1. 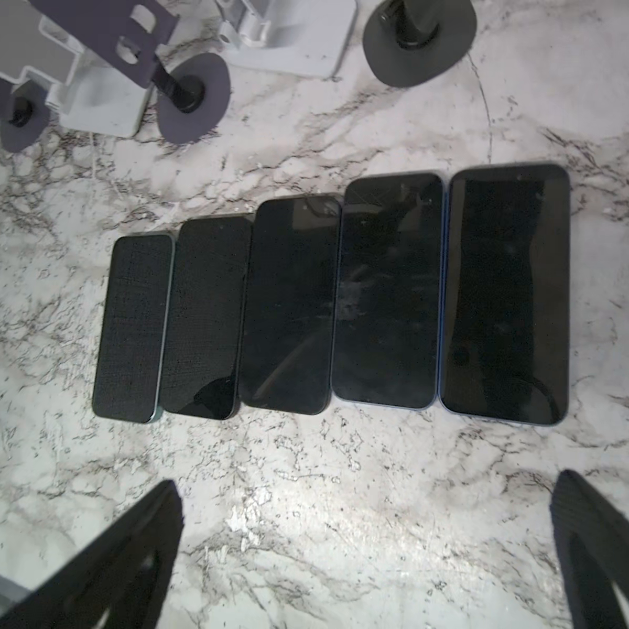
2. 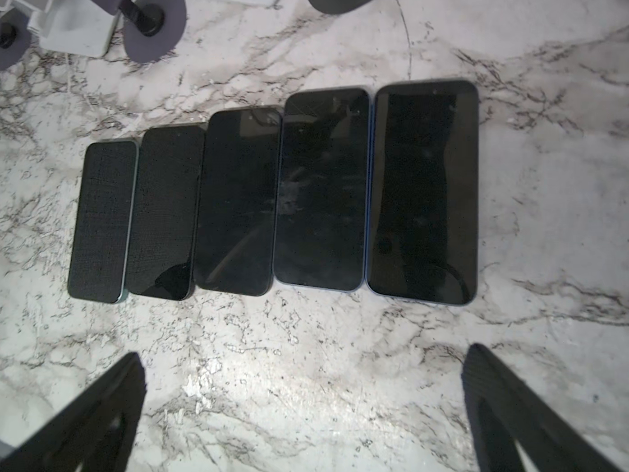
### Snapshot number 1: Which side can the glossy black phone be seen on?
right

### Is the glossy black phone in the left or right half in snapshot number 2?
right

